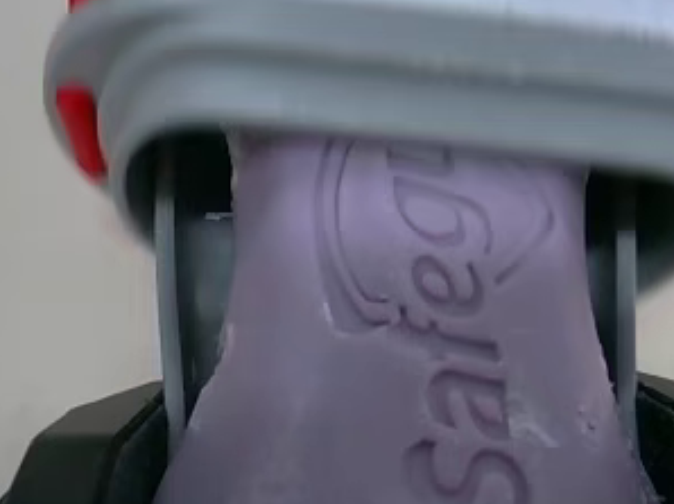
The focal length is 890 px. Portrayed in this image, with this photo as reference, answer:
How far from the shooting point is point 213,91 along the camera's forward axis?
0.265 feet

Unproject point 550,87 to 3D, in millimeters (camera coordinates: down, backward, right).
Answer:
(-15, -84, 20)

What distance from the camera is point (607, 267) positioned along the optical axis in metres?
0.09

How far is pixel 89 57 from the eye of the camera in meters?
0.09

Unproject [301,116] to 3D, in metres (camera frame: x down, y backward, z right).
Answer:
(-0.012, -0.082, -0.003)

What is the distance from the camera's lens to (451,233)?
80mm

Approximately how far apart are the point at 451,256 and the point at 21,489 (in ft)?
0.14

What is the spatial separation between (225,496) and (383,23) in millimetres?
44

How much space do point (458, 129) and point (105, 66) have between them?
33mm

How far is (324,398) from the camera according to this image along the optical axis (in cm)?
7.3

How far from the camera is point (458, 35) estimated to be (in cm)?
8.3

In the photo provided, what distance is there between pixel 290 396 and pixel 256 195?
0.02 meters

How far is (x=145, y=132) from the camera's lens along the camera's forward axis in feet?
0.27

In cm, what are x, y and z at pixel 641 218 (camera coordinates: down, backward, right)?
(-0.3, -9.5, 3.2)

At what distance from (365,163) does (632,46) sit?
0.03 metres

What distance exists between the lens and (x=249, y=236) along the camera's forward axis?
82 millimetres

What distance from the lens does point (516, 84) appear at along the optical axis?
0.08 metres
